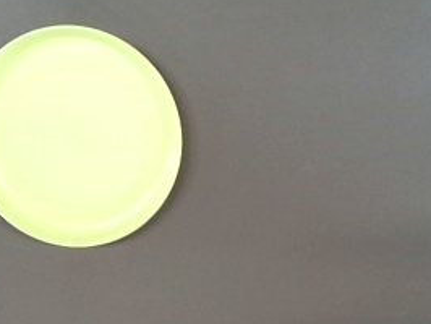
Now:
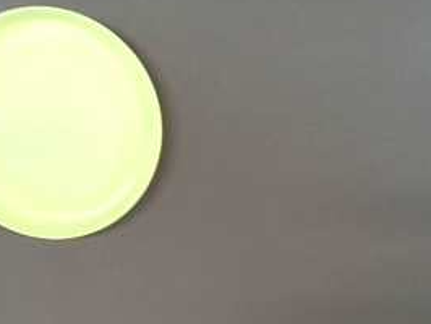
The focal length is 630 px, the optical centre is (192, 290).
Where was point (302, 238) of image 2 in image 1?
[311, 253]
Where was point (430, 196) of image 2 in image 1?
out of view
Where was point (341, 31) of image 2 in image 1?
[354, 57]
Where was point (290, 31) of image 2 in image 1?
[306, 56]
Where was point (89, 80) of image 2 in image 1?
[114, 96]
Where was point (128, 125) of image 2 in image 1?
[149, 140]
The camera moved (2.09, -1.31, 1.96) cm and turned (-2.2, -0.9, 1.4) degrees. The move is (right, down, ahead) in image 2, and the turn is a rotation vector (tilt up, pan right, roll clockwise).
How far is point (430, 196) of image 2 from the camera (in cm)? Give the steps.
Match in image 1: out of view, so can't triangulate
Estimated depth ≈ 54.8 cm
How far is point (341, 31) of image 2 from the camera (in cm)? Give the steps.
Match in image 1: (354, 57)
Lens distortion: small
Corrected for the turn = (354, 57) rotated by (2.2, 0.9, -1.4) degrees = (361, 24)
Disparity in x = 361 - 341 = 20 px
Pixels from centre = 361 - 192 = 169 px
Depth = (focal length * move right - pixels from centre * move ahead) / disparity = (630 * 2.09 - 169 * 1.96) / 20 = (1316.7 - 331.24) / 20 = 985.46 / 20 = 49.3 cm
